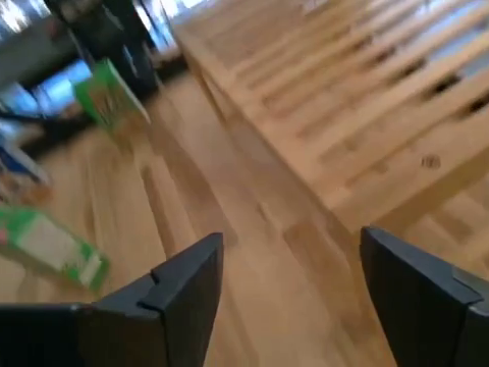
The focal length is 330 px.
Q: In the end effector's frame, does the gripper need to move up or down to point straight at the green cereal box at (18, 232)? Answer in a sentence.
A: To aim directly at the green cereal box at (18, 232), the end effector must shift, in its own frame, down.
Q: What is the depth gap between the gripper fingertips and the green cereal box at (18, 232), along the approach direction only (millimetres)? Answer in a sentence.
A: The gripper's remaining advance to be level with the green cereal box at (18, 232) is 193 millimetres.
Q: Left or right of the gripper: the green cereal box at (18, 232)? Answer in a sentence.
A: To line up with the green cereal box at (18, 232), the gripper must shift left.
